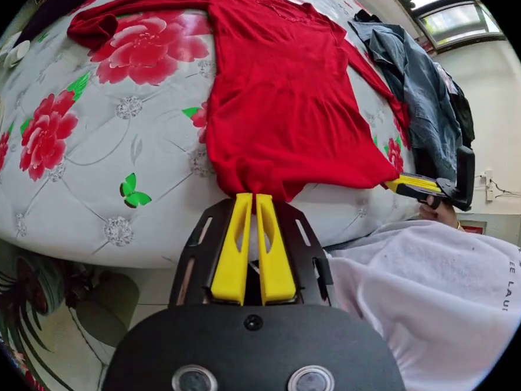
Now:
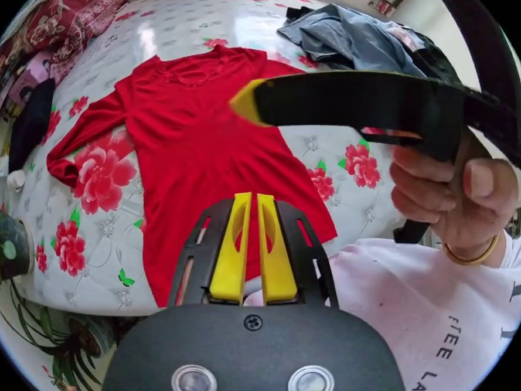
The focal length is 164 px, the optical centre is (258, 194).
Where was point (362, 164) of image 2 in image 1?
[396, 158]
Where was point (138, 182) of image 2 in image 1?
[207, 64]
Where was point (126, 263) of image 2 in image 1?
[146, 165]
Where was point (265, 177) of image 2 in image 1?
[340, 125]
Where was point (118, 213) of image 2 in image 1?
[160, 89]
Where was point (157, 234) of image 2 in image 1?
[220, 131]
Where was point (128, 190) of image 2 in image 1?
[188, 68]
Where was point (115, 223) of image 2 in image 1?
[148, 102]
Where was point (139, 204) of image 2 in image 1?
[201, 87]
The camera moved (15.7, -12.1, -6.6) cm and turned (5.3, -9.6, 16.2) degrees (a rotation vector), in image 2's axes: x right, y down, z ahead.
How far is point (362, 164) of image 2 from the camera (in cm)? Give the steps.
In image 1: (396, 158)
Lens distortion: too large to triangulate
Depth by eye ≈ 40.6 cm
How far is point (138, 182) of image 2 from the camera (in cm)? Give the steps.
In image 1: (207, 64)
Lens distortion: too large to triangulate
Depth by eye ≈ 28.2 cm
